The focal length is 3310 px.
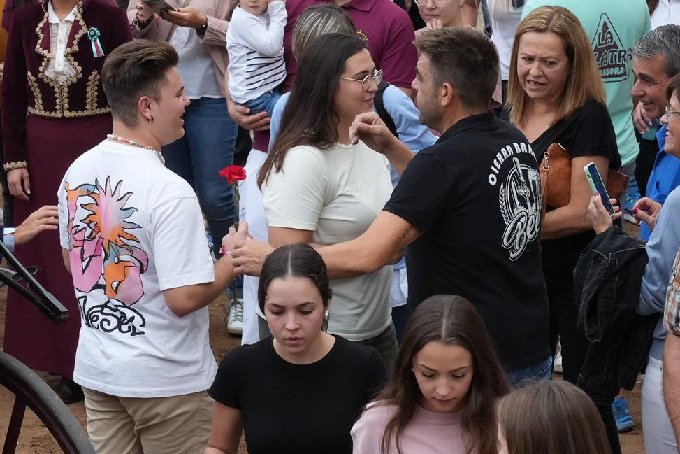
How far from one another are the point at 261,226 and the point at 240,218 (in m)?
2.18

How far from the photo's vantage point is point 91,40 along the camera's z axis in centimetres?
1348

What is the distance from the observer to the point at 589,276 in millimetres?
9805

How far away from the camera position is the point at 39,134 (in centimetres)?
1382

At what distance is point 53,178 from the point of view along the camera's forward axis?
13.8m

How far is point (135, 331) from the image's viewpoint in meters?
9.91

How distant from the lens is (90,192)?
32.7 feet

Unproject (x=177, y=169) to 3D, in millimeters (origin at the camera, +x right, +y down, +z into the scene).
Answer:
(-767, -271, 15659)

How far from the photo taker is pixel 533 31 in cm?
1131

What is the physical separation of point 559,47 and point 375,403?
121 inches

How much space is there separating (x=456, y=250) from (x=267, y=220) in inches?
31.4

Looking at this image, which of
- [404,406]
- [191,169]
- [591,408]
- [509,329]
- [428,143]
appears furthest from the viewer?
[191,169]

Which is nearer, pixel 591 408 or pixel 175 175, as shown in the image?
pixel 591 408

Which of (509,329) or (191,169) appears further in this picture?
(191,169)

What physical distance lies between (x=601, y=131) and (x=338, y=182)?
1.41m

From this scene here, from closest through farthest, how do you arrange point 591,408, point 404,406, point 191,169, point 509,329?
1. point 591,408
2. point 404,406
3. point 509,329
4. point 191,169

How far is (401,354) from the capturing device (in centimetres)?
832

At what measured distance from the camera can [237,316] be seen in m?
15.8

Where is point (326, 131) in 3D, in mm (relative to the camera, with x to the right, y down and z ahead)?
(-41, -294, 10231)

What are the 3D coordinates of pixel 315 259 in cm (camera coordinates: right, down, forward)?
(-7, 9, 884)

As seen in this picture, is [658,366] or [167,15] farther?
[167,15]

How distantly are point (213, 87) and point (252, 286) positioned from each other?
4003mm

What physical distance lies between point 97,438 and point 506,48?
17.8ft
